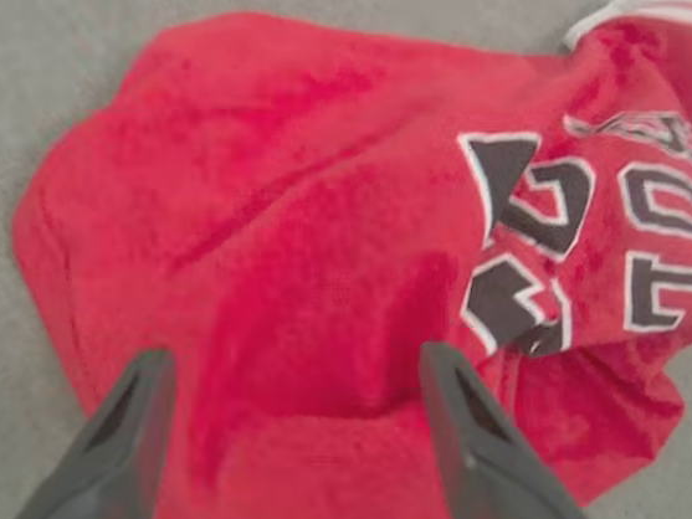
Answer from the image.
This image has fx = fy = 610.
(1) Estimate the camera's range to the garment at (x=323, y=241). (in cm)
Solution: around 17.4cm
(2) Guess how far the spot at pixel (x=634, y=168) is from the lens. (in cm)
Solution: around 23.0cm
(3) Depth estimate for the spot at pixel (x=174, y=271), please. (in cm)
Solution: around 17.7cm
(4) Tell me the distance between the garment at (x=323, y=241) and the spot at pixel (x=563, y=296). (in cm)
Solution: around 8.7cm
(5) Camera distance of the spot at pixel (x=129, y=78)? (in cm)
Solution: around 21.1cm
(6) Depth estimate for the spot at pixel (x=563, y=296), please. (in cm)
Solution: around 20.7cm
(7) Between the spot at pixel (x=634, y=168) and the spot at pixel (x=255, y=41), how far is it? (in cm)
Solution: around 14.6cm
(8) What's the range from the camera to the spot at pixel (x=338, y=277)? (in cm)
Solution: around 17.1cm
